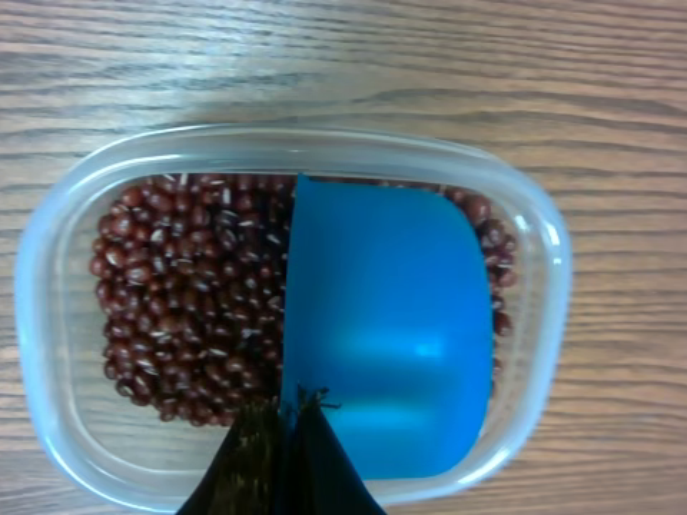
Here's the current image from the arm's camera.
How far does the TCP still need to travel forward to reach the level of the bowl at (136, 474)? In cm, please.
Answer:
The approach-axis offset between the TCP and the bowl at (136, 474) is 3.2cm.
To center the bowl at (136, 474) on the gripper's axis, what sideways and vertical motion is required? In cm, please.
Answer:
To center the bowl at (136, 474) on the tool axis, the gripper moves 5.0cm to the left and 5.3cm down.
